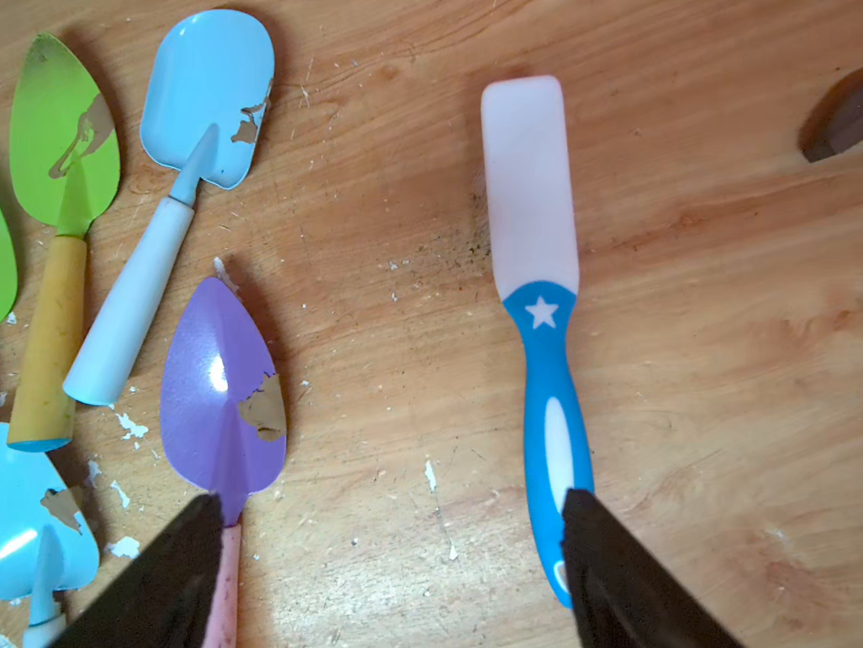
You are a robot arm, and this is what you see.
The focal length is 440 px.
how far ahead of the gripper tips is the purple trowel at column 221, row 384 along its axis
Report lengths in mm. Reply in plain English. Around 114 millimetres forward.
Measure the sideways offset of the purple trowel at column 221, row 384 from the jaws. Report lengths in mm. Reply in plain English. Close to 90 millimetres left.
